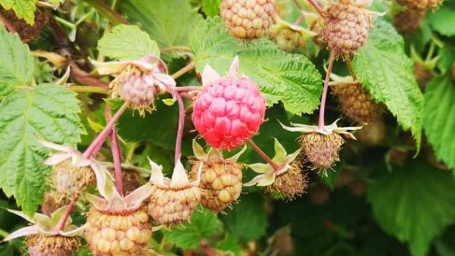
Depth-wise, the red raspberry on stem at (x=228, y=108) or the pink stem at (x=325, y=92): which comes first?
the red raspberry on stem
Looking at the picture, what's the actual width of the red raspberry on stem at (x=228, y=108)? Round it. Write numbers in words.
two centimetres
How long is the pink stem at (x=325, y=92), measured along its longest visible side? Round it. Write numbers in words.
two centimetres
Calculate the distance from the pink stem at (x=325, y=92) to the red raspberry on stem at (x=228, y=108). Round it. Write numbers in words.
five centimetres
